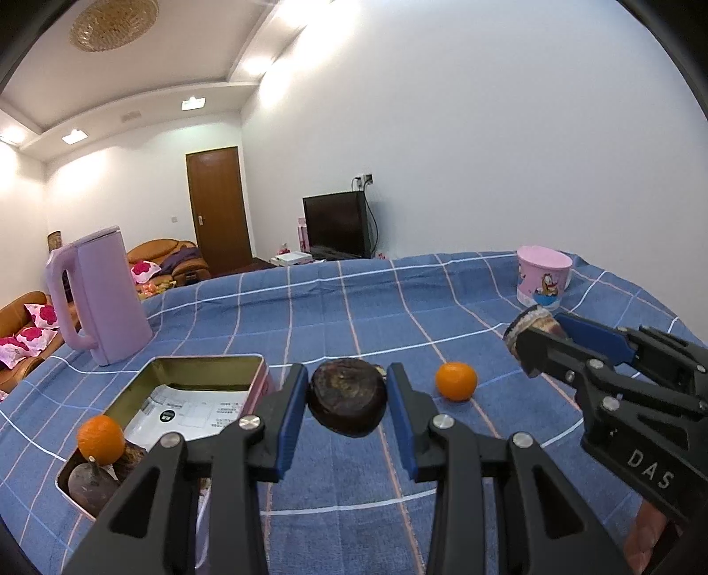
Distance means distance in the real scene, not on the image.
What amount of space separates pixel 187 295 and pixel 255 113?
3.717 metres

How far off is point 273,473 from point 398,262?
425mm

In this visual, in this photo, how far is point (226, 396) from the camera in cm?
25.0

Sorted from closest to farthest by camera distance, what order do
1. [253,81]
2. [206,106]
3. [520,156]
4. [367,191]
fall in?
[520,156] → [367,191] → [253,81] → [206,106]

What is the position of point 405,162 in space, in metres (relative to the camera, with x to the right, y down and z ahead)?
(0.329, -0.788, 1.353)

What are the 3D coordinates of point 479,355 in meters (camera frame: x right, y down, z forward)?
(0.151, 0.060, 0.276)

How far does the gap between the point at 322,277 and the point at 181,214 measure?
4104 millimetres

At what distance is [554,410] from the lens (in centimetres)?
17.5

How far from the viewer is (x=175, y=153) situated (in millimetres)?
3083

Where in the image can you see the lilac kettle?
[104,294]

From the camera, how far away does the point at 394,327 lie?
364 millimetres

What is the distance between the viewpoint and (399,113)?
1238mm

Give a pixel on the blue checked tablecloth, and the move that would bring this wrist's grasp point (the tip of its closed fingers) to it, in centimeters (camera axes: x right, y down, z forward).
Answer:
(443,310), offset (14.8, -2.3, 26.6)

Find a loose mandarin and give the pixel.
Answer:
(457, 381)

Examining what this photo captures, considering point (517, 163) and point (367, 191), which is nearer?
point (517, 163)

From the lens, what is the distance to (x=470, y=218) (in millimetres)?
1145

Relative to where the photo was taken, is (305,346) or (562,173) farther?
(562,173)

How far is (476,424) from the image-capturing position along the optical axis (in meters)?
0.189

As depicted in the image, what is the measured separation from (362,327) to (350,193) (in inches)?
56.56

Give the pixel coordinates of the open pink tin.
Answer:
(208, 369)

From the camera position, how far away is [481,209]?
107.6cm
